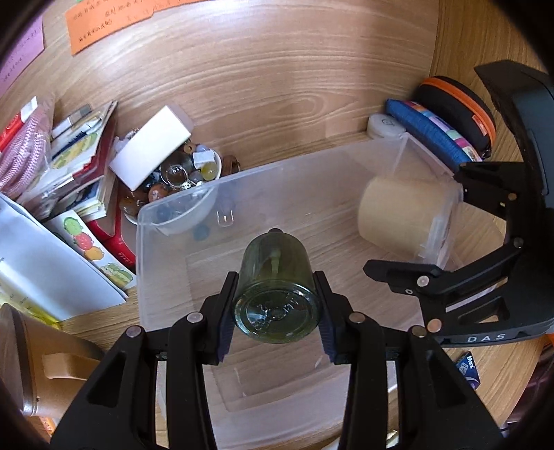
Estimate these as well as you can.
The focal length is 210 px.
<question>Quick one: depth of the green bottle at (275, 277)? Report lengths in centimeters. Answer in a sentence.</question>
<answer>Seen from the camera, the green bottle at (275, 277) lies at a depth of 8.2 centimeters.</answer>
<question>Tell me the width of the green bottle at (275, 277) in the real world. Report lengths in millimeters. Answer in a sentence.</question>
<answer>The span of the green bottle at (275, 277) from edge to edge is 33 millimeters.</answer>
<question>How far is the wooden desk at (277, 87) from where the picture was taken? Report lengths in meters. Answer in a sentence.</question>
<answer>Along the camera's viewing axis, the wooden desk at (277, 87) is 0.212 meters out.</answer>
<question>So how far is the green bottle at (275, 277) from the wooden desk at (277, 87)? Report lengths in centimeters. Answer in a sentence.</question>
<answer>The wooden desk at (277, 87) lies at a distance from the green bottle at (275, 277) of about 22.3 centimeters.</answer>
